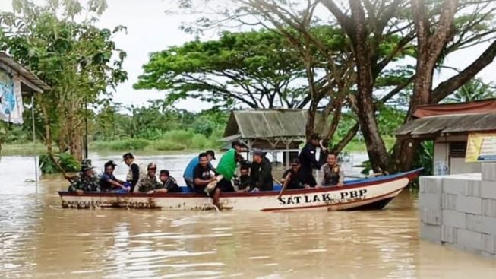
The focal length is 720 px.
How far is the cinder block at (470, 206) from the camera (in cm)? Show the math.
Endpoints: (455, 203), (481, 206)
Physical size ~ 31.7 cm
Size in pixels = sqrt((481 - 455)**2 + (206 - 203)**2) = 26 px
Depth = focal length * physical size / size in pixels = 720 * 31.7 / 26 = 877.8 cm
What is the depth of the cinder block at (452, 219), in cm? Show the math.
Endpoints: (441, 216), (465, 220)
Physical size ~ 31.1 cm
Size in pixels = sqrt((465 - 441)**2 + (220 - 216)**2) = 24 px
Depth = focal length * physical size / size in pixels = 720 * 31.1 / 24 = 933.0 cm
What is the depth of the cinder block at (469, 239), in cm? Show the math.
Endpoints: (456, 239), (482, 239)
Physical size ~ 32.6 cm
Size in pixels = 482 - 456 = 26 px
Depth = focal length * physical size / size in pixels = 720 * 32.6 / 26 = 902.8 cm
